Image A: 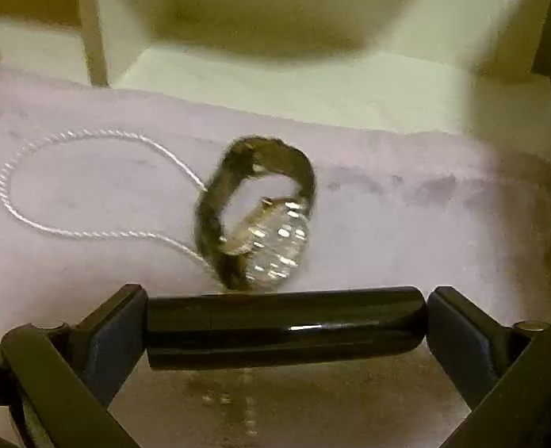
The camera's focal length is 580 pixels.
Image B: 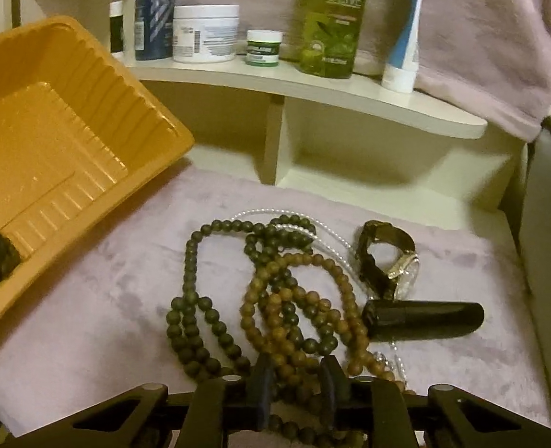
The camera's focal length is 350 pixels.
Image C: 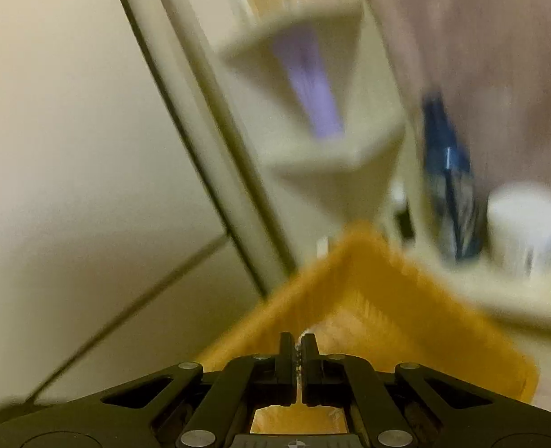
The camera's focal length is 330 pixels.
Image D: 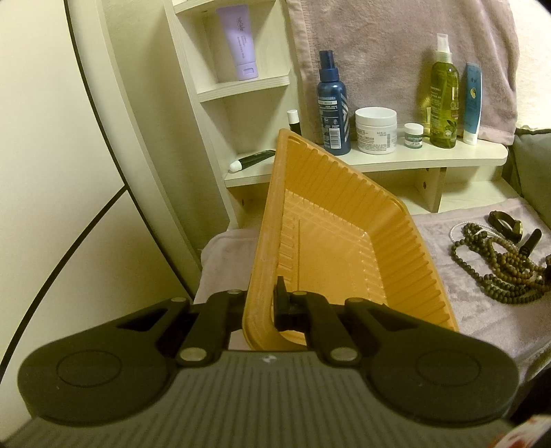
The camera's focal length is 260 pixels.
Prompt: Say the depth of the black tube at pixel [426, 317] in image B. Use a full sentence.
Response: Looking through the camera, the black tube at pixel [426, 317] in image B is about 187 millimeters away.

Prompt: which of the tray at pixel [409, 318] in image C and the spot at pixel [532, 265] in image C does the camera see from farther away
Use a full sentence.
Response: Comparing the tray at pixel [409, 318] in image C with the spot at pixel [532, 265] in image C, the object at greater depth is the tray at pixel [409, 318] in image C.

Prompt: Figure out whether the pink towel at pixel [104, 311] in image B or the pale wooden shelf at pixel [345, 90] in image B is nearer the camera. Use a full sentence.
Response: Of the pale wooden shelf at pixel [345, 90] in image B and the pink towel at pixel [104, 311] in image B, the lower depth value goes to the pink towel.

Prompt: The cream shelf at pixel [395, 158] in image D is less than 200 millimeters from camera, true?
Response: Nope

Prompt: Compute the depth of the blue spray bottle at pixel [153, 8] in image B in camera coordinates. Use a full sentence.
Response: From where the picture was taken, the blue spray bottle at pixel [153, 8] in image B is about 301 millimeters away.

